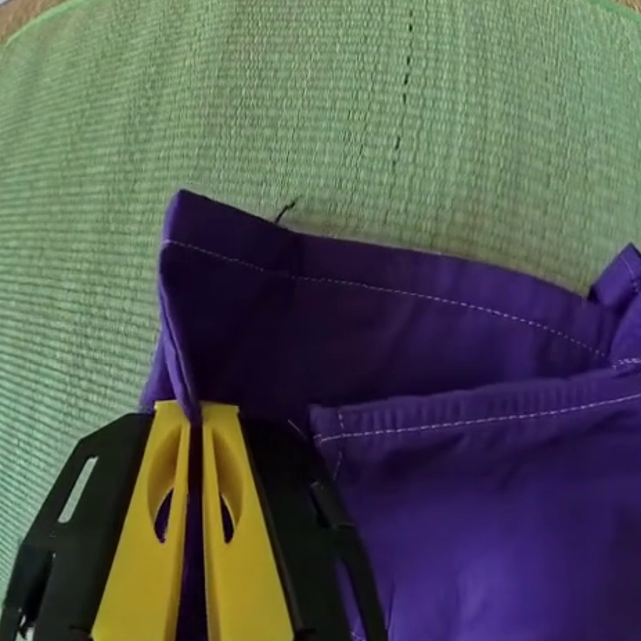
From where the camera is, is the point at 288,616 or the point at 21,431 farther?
the point at 21,431

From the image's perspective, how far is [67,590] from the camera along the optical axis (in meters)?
0.045

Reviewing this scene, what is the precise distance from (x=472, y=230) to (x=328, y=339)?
0.087m

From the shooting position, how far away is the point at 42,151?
23.9 cm

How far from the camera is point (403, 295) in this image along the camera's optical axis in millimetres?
183

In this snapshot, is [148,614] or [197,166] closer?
[148,614]

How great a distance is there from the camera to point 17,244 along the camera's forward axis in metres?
0.232

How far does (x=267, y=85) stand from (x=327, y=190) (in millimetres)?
78

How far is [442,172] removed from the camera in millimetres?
190

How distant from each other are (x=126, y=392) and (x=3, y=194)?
8.31 inches

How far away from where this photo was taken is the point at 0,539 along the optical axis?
0.662ft

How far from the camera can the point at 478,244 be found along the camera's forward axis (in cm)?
18.5

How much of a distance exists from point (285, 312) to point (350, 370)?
0.040m

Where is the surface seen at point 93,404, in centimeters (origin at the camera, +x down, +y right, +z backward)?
(4.8, -13.8, -20.6)

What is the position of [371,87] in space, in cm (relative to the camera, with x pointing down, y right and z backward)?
(-12.6, 3.5, -20.1)

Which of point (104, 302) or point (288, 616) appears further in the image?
point (104, 302)

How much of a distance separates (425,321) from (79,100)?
0.281 metres

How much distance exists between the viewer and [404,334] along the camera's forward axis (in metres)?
0.180

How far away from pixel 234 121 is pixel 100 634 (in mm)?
238

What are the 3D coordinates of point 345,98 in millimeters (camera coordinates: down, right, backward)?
(-120, 20, -202)

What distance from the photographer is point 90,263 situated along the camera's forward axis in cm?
21.7
